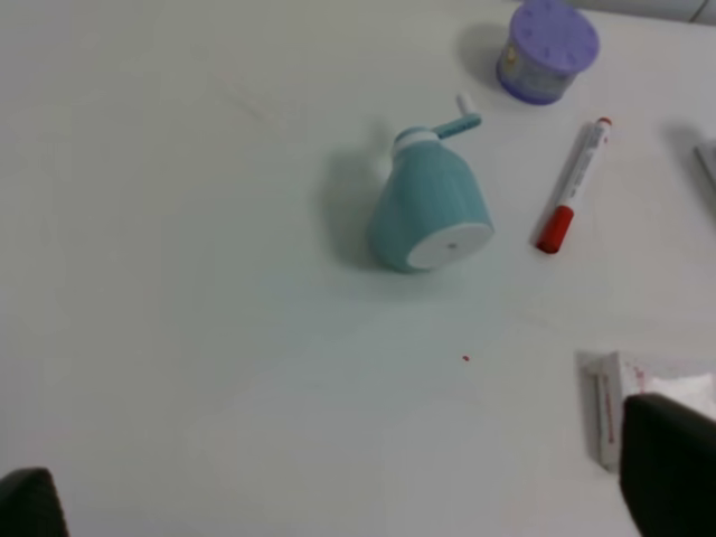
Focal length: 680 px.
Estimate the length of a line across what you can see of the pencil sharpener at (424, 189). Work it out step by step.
Physical size ≈ 9.1 cm
Edges: (417, 126), (434, 268)
Size in the image = √((434 − 417)² + (268 − 126)²) = 143 px
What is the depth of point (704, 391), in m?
0.43
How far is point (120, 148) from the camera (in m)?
0.47
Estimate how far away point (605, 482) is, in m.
0.42
